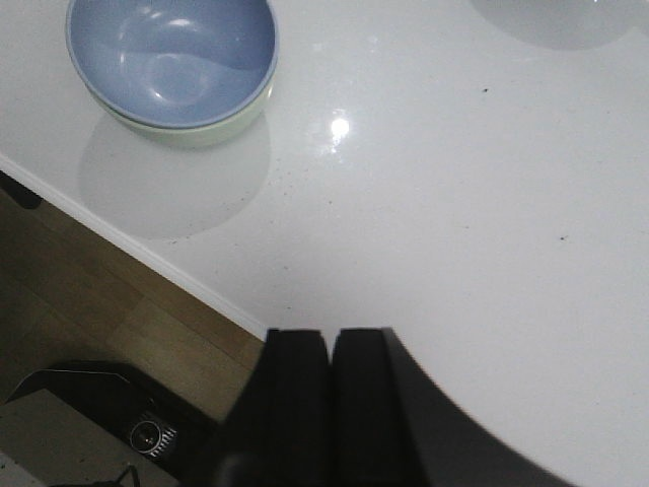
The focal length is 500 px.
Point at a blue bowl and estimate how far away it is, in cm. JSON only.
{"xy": [169, 63], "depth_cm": 38.6}
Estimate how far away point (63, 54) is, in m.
0.409
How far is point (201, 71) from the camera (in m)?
0.389
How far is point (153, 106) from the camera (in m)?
0.375
